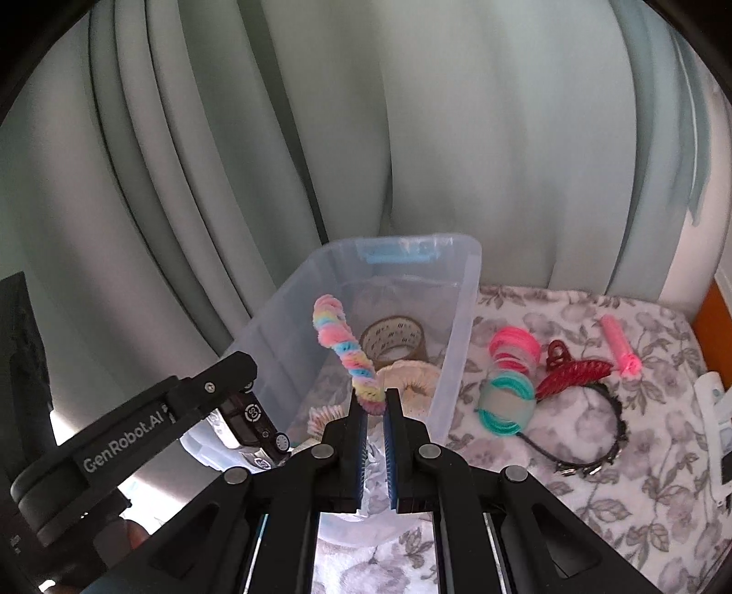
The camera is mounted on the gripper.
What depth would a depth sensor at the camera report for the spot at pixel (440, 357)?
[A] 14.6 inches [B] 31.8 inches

[A] 14.6 inches

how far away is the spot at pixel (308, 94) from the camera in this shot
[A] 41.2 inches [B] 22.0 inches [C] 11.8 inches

[C] 11.8 inches

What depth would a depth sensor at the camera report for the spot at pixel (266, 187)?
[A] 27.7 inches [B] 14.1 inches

[B] 14.1 inches

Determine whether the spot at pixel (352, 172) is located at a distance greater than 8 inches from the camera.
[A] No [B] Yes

[B] Yes

